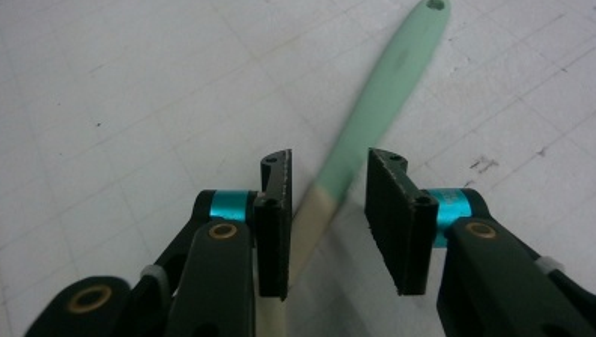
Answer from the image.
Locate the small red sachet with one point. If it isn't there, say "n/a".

n/a

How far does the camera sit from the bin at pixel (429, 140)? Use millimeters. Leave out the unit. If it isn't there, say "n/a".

n/a

Find the spatula and give the pixel. If it isn't there, say "n/a".

(377, 113)

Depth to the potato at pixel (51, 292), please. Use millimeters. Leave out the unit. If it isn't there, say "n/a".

n/a

